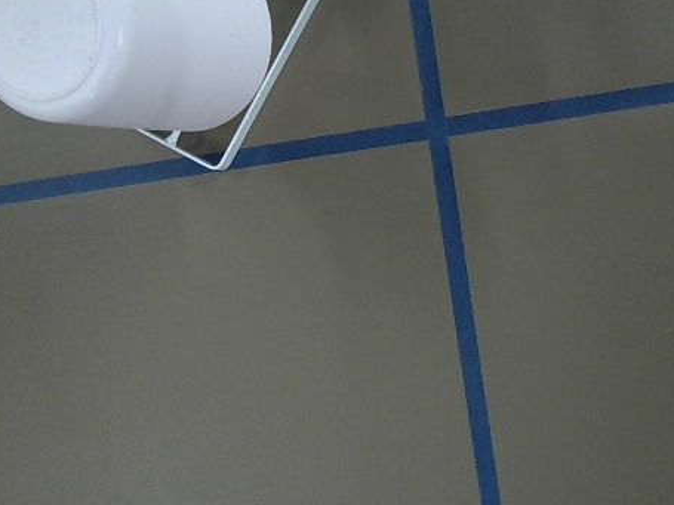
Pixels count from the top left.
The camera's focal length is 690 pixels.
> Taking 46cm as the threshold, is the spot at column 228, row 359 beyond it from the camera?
No
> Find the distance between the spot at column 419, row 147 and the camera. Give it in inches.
13.6in
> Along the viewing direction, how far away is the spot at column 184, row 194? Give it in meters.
0.361m
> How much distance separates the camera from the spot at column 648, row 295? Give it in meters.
0.339m
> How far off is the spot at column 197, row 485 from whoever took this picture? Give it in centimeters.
37.2cm
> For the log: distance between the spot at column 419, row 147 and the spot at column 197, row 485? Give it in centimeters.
21.2cm
